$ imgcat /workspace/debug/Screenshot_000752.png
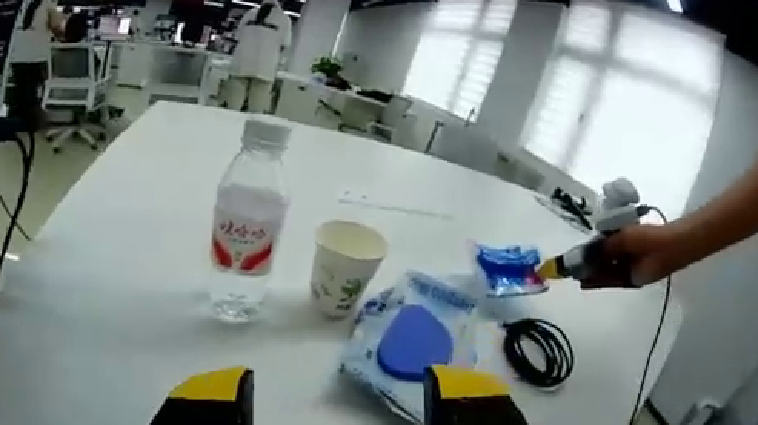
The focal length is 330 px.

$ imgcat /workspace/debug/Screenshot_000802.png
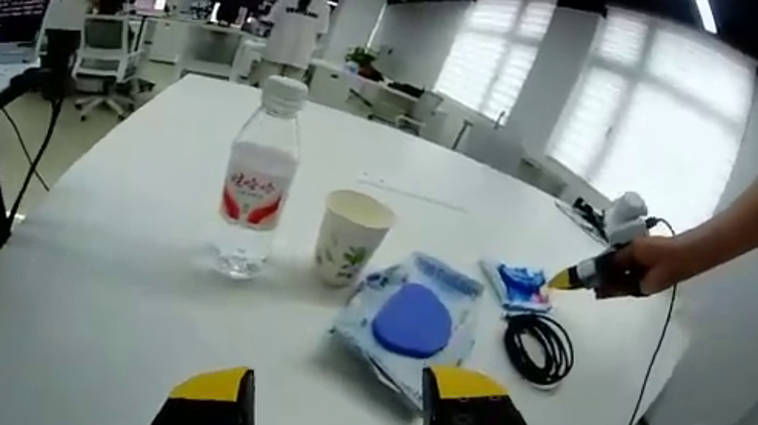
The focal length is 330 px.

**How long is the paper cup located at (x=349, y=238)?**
9.7 cm

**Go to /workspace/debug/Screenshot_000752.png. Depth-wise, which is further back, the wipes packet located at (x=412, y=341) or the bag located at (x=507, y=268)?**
The bag

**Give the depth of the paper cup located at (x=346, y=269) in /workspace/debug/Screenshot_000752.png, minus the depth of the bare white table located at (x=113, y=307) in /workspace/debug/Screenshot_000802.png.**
8.0 cm

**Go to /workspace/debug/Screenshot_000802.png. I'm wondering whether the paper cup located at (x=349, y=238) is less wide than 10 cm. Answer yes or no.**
Yes

